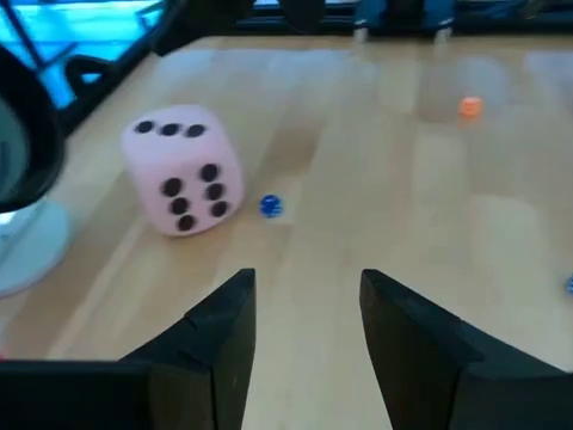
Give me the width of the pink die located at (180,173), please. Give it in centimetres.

7.7

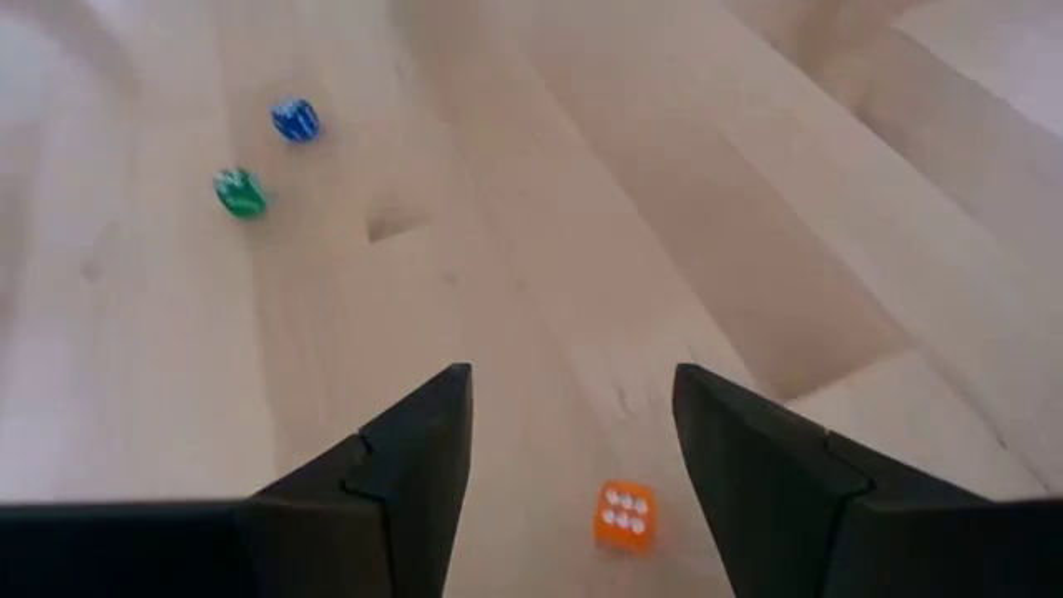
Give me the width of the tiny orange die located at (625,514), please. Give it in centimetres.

1.6

